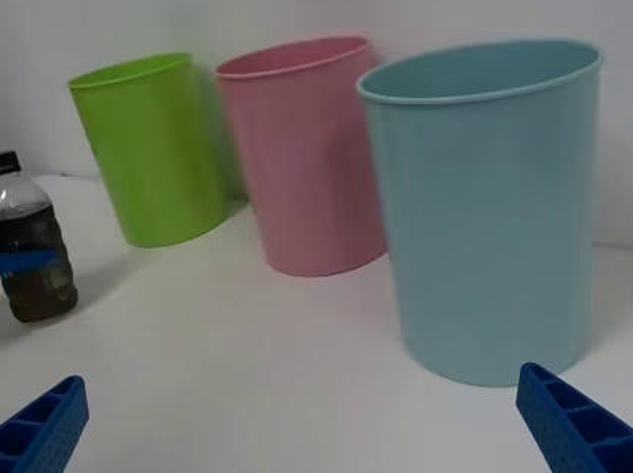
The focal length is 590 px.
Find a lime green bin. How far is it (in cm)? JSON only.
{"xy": [151, 147], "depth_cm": 68.2}
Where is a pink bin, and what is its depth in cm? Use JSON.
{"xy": [306, 156], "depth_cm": 53.3}
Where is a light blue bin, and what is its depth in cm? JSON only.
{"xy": [490, 203], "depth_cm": 34.9}
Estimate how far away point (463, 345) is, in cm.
41.1
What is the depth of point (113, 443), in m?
0.449
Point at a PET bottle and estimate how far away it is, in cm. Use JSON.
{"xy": [23, 246], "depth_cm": 58.4}
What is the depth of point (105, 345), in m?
0.568
